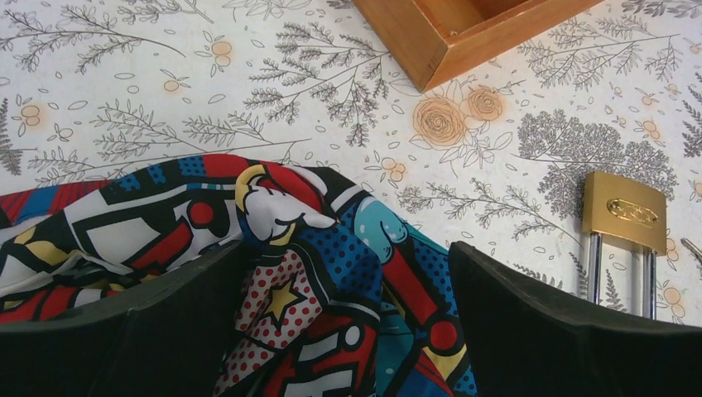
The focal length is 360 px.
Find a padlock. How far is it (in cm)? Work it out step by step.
Position in the image: (625, 204)
Edge pixels: (589, 243), (666, 247)
Apparent size = sqrt((666 - 589)^2 + (247 - 243)^2) = 77 px
Actual size ≈ 5.0 cm
Distance from the camera = focal length * actual size / apparent size = 360 * 5.0 / 77 = 23.4 cm
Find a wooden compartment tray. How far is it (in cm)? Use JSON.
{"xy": [442, 35], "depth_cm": 21.0}
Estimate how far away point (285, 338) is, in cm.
12.2
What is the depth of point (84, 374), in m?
0.060
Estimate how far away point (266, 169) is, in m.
0.136
